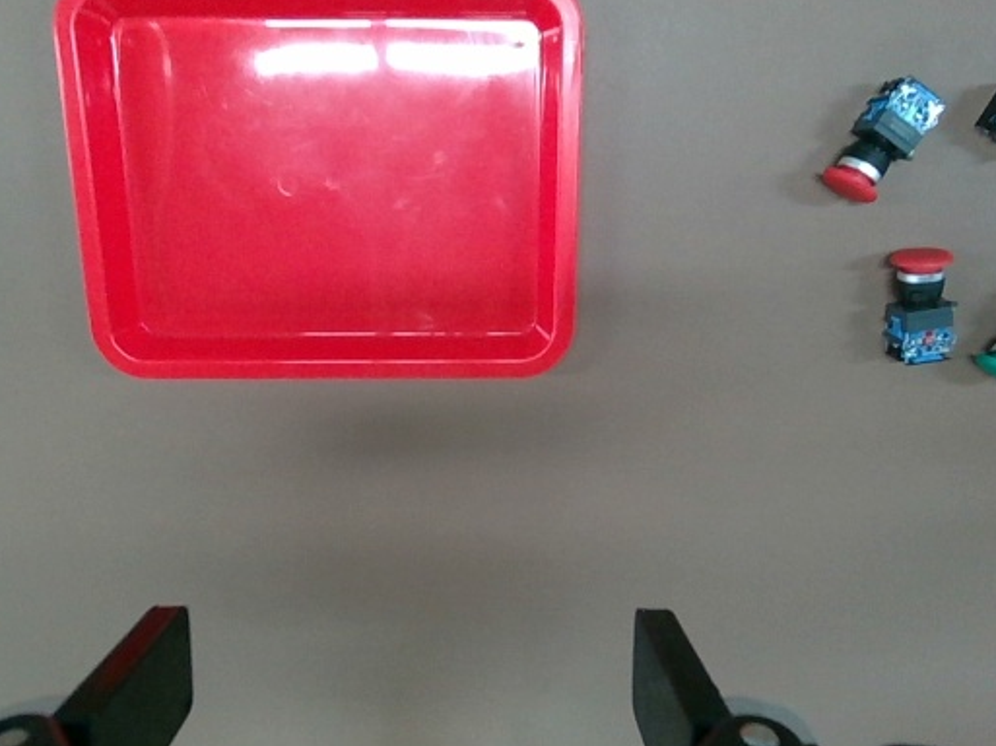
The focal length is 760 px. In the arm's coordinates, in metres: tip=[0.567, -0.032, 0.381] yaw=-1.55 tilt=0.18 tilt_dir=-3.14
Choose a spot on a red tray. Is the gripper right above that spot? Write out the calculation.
Red tray: pixel (325, 158)
Going straight down, the gripper lands at: (448, 282)
Gap right in the image ≈ -0.083 m
Gap up in the image ≈ 0.088 m
Image right, in the arm's axes = (cos(yaw), sin(yaw)) = (cos(-1.55), sin(-1.55)) = (0.021, -1.000)
Image up, in the arm's axes = (-sin(yaw), cos(yaw)) = (1.000, 0.021)
Move = gap right × image right + gap up × image up = -0.083 × (0.021, -1.000) + 0.088 × (1.000, 0.021) = (0.086, 0.085) m
Goal = tip + move = (0.567, -0.032) + (0.086, 0.085) = (0.653, 0.053) m
Length of the move = √(0.086² + 0.085²) = 0.121 m
Lined up (within 0.02 m)? 0.121 ≥ 0.02, so no
